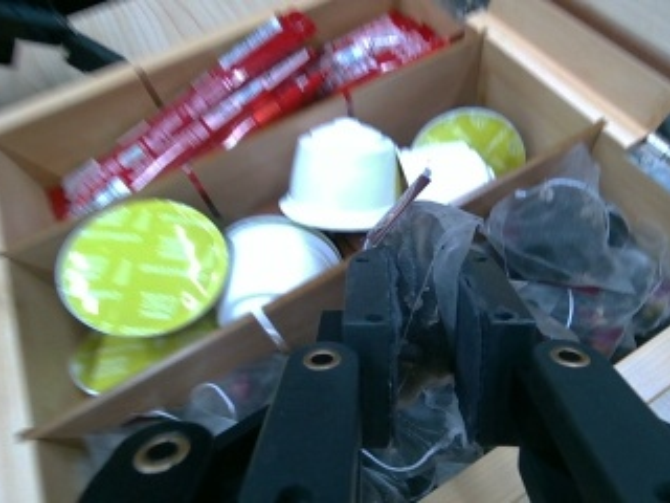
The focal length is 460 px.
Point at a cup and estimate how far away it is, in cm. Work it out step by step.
Location: (340, 195)
Edges: (329, 230), (361, 123)
Size in pixels = √((361 − 329)² + (230 − 123)²) = 112 px
True size ≈ 4.3 cm
Distance = focal length × true size ÷ size in pixels = 460 × 4.3 ÷ 112 = 17.7 cm
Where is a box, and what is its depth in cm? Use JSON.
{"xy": [528, 66], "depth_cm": 18.6}
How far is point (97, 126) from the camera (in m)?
0.21
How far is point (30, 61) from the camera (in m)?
0.34
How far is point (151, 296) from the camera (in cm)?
15.1
